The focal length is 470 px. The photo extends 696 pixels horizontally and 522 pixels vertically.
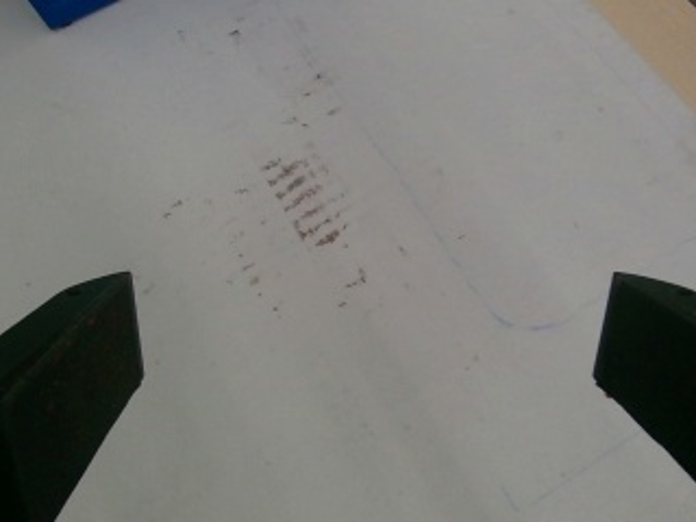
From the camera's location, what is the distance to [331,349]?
285 mm

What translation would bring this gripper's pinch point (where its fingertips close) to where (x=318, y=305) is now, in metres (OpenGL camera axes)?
(-0.021, -0.019, -0.180)

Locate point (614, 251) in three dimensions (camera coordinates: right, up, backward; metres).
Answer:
(0.169, 0.006, -0.309)

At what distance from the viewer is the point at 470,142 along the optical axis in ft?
1.083

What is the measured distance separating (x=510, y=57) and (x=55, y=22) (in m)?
0.344

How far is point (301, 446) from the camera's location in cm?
26.8

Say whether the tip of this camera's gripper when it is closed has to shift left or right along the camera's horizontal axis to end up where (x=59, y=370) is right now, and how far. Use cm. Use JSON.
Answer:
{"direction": "left", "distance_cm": 4.4}

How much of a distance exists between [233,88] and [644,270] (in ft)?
0.990

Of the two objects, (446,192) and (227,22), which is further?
(227,22)

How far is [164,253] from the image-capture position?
30.1 centimetres

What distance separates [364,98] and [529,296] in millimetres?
175

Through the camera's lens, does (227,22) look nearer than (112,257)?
No

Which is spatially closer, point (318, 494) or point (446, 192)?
point (318, 494)

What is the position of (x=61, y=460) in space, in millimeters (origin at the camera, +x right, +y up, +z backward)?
(-42, -29, -66)

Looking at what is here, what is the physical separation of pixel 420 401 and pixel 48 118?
1.060 feet

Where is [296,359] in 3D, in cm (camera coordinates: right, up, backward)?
(-3.1, -6.0, -28.3)

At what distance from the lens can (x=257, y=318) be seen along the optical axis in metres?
0.290

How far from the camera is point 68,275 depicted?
0.295m

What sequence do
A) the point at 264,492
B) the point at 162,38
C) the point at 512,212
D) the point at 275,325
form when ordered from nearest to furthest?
the point at 264,492 < the point at 275,325 < the point at 512,212 < the point at 162,38

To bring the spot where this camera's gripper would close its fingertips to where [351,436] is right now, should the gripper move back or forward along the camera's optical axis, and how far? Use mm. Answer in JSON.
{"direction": "forward", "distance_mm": 158}

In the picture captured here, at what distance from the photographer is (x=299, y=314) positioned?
0.955 feet

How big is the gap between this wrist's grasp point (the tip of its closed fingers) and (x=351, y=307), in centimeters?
18.2

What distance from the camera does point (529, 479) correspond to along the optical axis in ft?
0.876

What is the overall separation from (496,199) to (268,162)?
6.11 inches

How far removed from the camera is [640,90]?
34.7cm

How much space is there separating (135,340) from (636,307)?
9.4 cm

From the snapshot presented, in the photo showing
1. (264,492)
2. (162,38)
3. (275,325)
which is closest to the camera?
(264,492)
